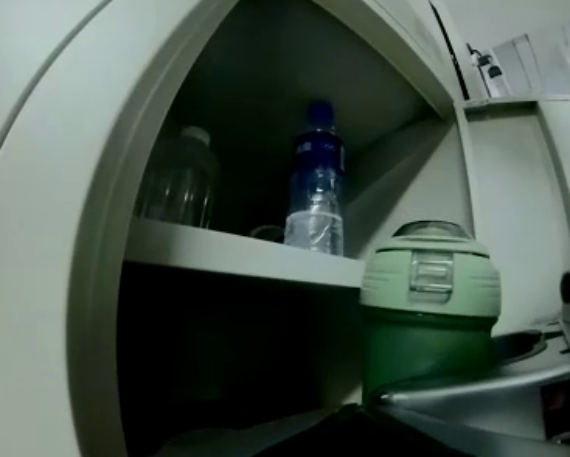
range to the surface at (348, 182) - 403mm
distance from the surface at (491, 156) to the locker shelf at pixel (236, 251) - 265mm
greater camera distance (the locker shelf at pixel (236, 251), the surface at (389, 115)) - The surface at (389, 115)
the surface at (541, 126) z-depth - 158mm
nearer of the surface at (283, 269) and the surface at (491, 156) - The surface at (283, 269)
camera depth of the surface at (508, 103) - 183mm
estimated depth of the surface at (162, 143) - 275mm
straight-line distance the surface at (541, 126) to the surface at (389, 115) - 196mm
